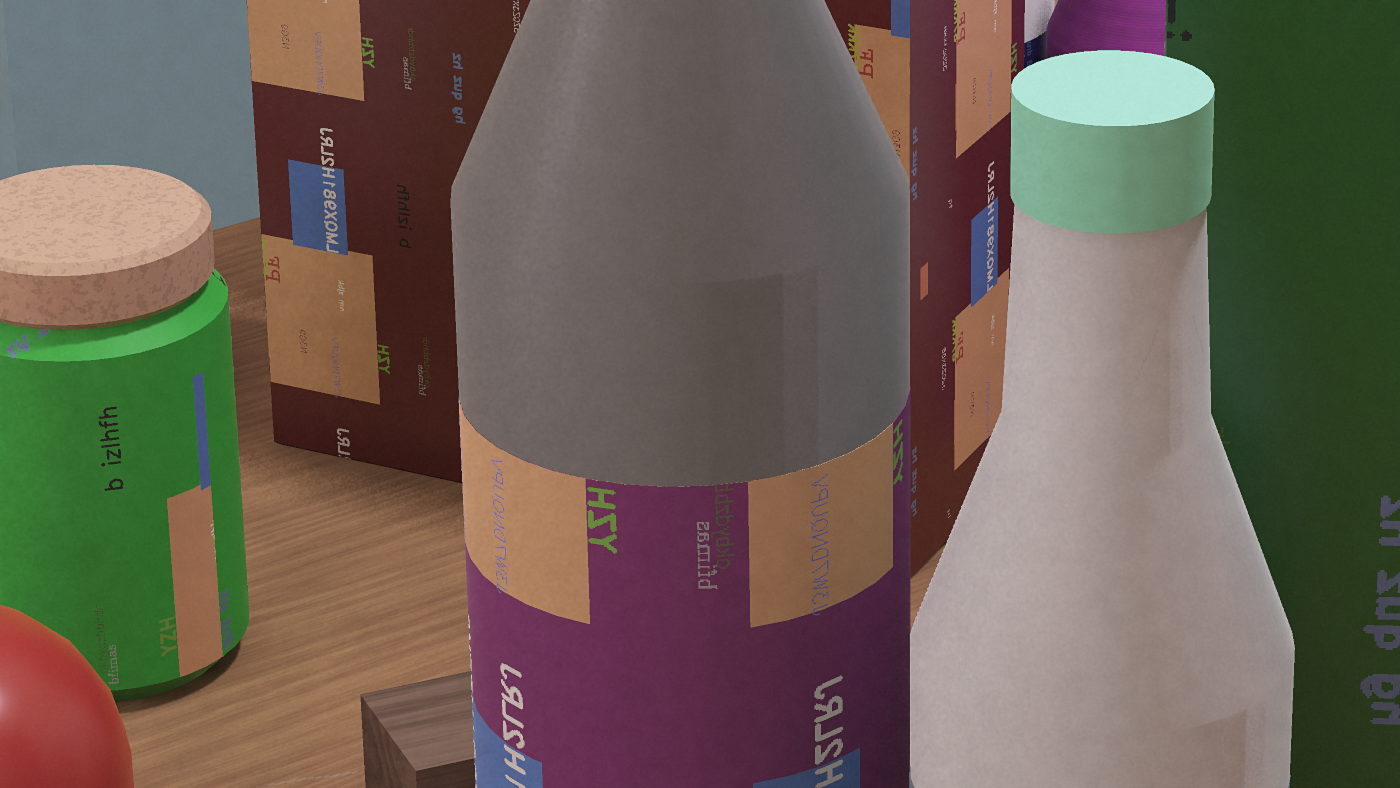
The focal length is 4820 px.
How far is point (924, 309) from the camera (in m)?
1.048
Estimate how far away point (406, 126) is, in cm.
108.3
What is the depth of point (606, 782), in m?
0.806
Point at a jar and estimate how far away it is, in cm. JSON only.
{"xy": [119, 424], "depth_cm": 99.3}
